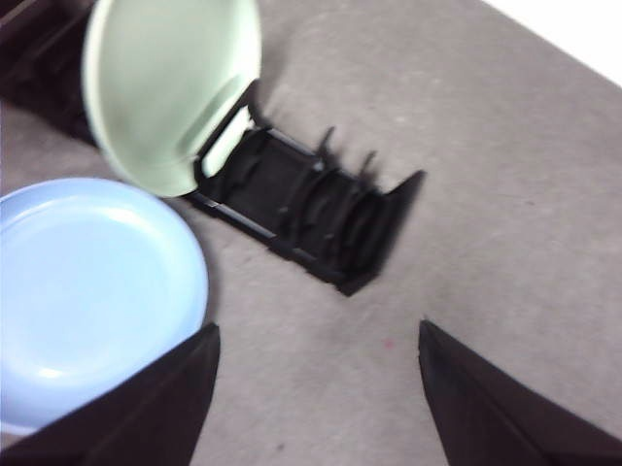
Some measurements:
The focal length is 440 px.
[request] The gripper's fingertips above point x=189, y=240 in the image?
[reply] no
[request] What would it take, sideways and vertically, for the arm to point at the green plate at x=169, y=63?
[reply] 120 mm to the left, then 70 mm up
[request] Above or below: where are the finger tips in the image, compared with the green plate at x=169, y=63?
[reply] below
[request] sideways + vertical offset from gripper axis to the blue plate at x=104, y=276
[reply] 182 mm to the left, then 98 mm down
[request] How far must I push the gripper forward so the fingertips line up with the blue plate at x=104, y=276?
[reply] 230 mm
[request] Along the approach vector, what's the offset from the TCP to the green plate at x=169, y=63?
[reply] 274 mm
